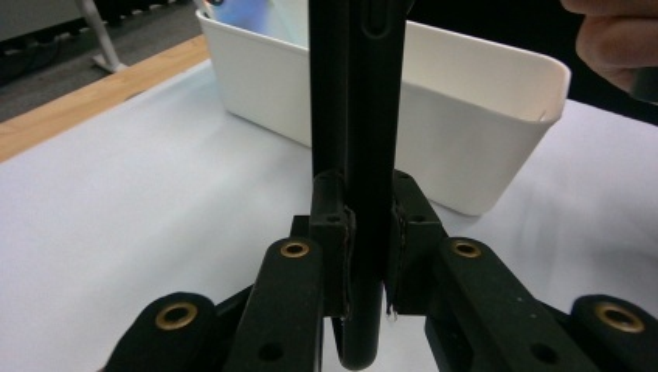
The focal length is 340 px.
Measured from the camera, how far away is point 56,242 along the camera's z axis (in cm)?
22.8

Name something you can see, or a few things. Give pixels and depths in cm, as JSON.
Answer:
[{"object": "white oblong bin", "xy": [466, 132], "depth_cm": 20.6}, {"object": "case", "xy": [357, 93], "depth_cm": 7.3}]

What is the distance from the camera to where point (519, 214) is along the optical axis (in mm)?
264

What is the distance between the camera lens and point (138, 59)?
65.04 inches

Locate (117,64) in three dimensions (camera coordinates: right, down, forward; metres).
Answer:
(-0.966, -0.559, 1.525)

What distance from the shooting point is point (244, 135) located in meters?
0.32

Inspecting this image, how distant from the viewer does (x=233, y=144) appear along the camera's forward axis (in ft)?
1.00

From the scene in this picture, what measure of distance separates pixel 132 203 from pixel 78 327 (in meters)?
0.09

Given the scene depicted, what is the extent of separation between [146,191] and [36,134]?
0.578ft

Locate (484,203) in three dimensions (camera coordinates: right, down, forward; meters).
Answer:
(0.112, 0.012, 0.241)

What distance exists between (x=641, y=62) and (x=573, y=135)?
0.870 feet

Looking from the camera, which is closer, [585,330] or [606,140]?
[585,330]

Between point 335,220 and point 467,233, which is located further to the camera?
point 467,233

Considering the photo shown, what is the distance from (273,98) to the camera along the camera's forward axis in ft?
0.92

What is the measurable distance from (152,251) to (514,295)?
227mm

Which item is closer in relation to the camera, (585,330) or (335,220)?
(585,330)

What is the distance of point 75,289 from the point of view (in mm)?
206

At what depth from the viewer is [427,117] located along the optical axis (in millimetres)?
214
